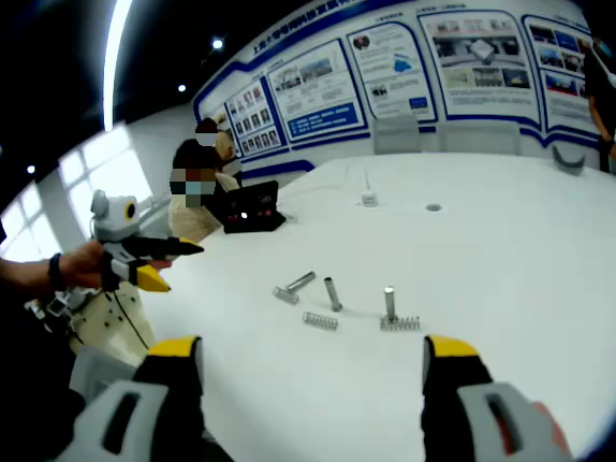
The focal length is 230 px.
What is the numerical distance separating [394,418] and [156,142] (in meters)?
4.84

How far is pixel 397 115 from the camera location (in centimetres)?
185.0

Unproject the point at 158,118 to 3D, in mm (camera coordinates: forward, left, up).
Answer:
(3322, 2966, 2216)

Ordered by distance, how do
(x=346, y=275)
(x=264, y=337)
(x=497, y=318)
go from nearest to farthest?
(x=497, y=318) → (x=264, y=337) → (x=346, y=275)

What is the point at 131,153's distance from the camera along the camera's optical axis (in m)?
3.06

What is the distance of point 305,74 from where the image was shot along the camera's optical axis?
2.14 m

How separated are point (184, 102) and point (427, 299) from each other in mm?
5157

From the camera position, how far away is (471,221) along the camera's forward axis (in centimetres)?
38.1

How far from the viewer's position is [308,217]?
0.64m

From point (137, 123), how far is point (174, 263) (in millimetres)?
4281

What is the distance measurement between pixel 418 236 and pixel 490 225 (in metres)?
0.17

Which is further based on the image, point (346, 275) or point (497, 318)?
point (346, 275)

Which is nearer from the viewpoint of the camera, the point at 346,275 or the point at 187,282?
the point at 346,275

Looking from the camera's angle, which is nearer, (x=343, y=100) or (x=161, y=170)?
(x=343, y=100)

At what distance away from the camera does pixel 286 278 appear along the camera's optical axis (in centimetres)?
42.0

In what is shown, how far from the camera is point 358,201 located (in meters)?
0.63

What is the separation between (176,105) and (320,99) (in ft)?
10.85

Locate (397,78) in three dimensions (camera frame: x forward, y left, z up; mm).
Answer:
(1623, -818, 1414)

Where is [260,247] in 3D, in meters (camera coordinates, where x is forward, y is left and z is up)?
(0.567, 0.122, -0.042)

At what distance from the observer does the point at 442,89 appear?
142.5cm

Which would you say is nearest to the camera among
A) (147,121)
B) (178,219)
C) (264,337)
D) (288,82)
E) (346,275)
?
(264,337)

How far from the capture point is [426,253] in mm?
355

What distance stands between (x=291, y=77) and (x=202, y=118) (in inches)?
96.85
